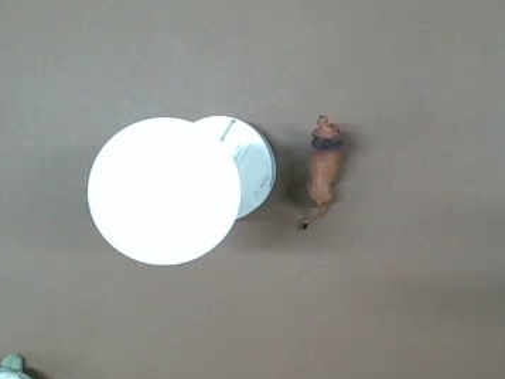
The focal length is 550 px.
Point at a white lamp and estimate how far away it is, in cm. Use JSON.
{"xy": [171, 181], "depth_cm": 42.6}
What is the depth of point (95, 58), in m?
0.635
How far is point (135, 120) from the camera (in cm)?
64.3
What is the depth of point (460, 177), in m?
0.632
